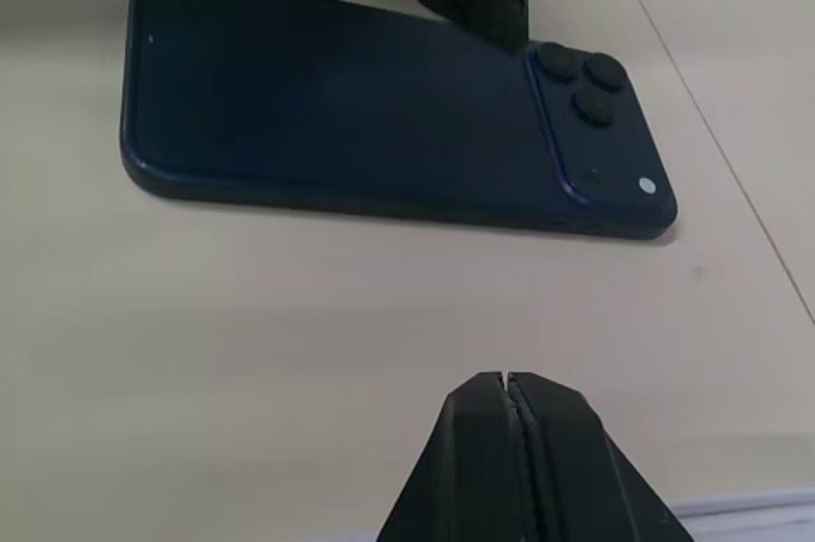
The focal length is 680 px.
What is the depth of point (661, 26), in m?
0.277
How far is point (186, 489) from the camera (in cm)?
13.2
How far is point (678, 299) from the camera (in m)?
0.213
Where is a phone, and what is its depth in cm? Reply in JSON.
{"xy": [551, 114], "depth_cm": 21.2}
